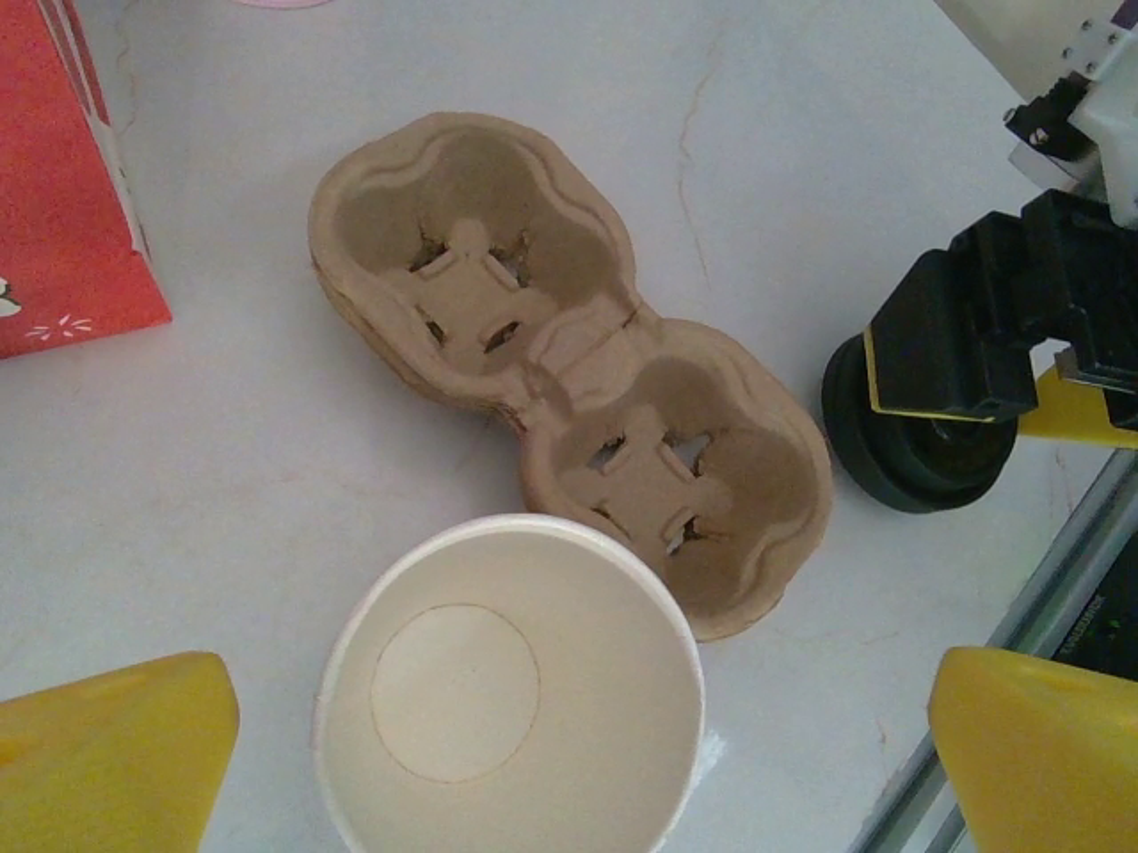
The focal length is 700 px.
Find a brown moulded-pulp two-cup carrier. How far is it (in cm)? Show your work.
Pixel: (569, 365)
Opposite edges: (367, 145), (786, 587)
Apparent span = sqrt((786 - 367)^2 + (587 - 145)^2) = 609 px
Real span ≈ 21.3 cm
Depth = focal length * real span / apparent span = 700 * 21.3 / 609 = 24.5 cm
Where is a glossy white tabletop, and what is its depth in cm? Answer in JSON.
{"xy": [801, 160], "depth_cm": 39.4}
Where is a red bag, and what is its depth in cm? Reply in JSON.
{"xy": [63, 176], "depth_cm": 17.7}
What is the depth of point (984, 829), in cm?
8.4
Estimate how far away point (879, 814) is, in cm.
28.5
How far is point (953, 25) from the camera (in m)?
0.482
